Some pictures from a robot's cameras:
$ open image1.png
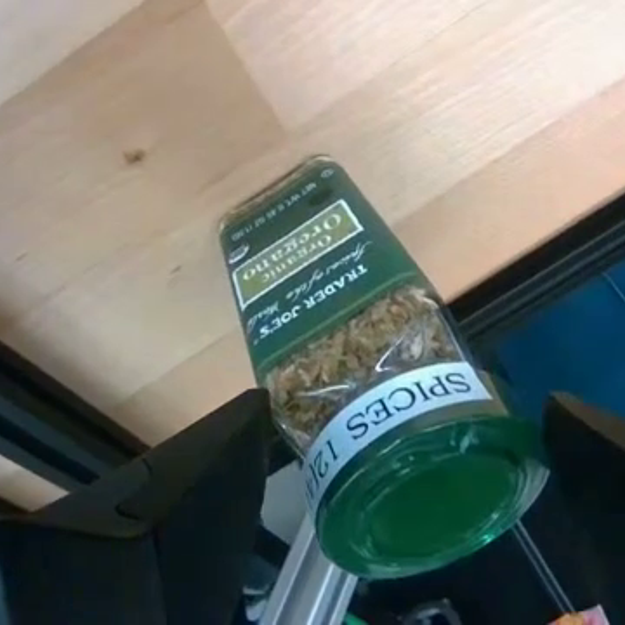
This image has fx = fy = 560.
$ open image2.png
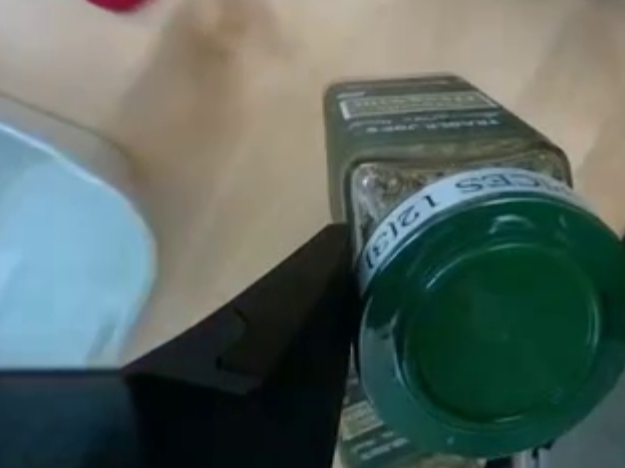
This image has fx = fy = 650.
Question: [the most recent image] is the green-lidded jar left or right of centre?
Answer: Right.

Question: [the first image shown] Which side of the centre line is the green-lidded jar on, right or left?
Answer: Right.

